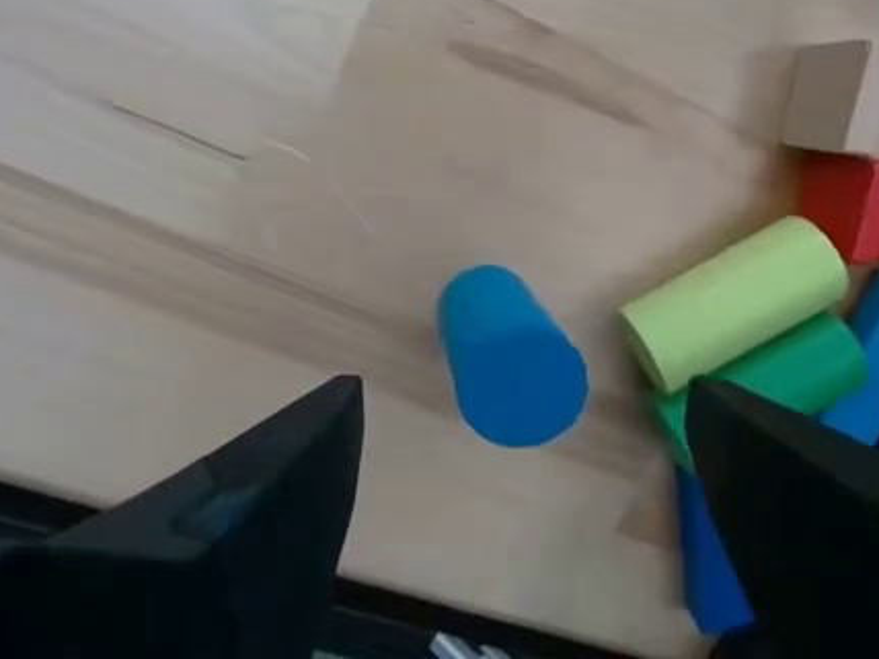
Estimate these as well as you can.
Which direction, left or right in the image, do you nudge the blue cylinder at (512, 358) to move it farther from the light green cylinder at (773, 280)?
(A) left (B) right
(A) left
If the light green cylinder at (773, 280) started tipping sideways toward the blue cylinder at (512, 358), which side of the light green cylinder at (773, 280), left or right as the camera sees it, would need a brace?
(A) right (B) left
(B) left
